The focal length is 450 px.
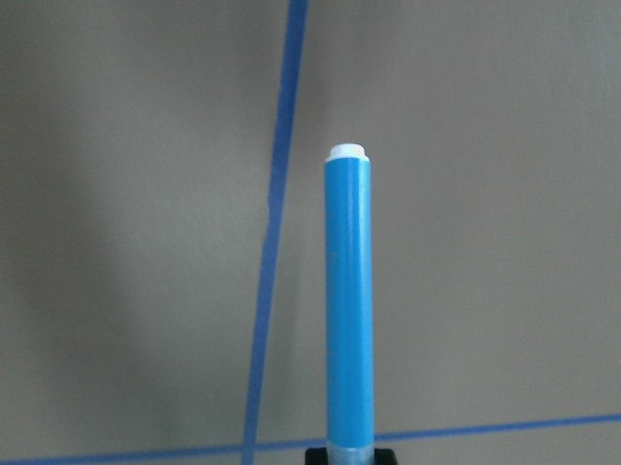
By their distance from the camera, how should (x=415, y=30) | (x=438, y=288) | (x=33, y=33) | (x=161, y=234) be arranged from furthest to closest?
(x=438, y=288) → (x=161, y=234) → (x=415, y=30) → (x=33, y=33)

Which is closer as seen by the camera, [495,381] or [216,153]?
[216,153]

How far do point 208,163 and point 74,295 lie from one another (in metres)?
0.119

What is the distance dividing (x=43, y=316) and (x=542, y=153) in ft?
1.105

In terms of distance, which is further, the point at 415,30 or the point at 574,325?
the point at 574,325

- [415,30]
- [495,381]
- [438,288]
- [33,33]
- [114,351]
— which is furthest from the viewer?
[495,381]

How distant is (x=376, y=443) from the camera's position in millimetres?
389

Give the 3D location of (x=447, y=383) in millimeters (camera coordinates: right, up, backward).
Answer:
(113, -126, -370)

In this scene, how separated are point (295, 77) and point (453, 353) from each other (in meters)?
0.245

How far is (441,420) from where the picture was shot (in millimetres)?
391

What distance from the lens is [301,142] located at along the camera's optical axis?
0.262 metres

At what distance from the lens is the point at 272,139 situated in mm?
259

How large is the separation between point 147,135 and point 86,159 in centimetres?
3.6

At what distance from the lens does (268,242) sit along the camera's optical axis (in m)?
0.285

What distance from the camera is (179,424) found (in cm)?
33.4

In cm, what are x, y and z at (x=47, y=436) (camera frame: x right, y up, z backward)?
(-18.7, -14.6, -31.6)

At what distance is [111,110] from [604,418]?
0.501m

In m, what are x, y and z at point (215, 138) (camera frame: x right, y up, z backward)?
(-0.053, 0.052, -0.252)

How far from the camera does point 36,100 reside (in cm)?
22.7

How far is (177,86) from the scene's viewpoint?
0.778ft

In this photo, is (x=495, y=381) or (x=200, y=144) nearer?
(x=200, y=144)

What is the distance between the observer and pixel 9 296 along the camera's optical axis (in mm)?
267

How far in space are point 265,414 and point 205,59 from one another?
0.258 m
